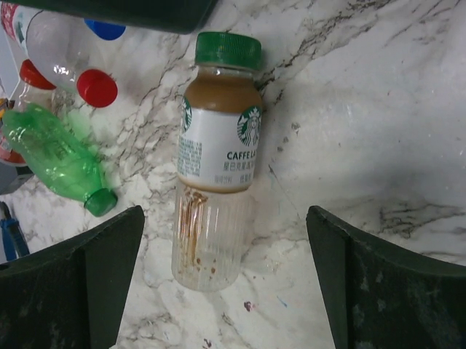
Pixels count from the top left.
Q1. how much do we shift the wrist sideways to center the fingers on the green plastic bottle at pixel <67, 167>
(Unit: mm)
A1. left by 177 millimetres

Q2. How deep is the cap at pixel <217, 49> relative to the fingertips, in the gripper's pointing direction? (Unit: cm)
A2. 7.7 centimetres

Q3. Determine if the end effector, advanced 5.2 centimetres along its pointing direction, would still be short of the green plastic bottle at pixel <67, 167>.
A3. yep

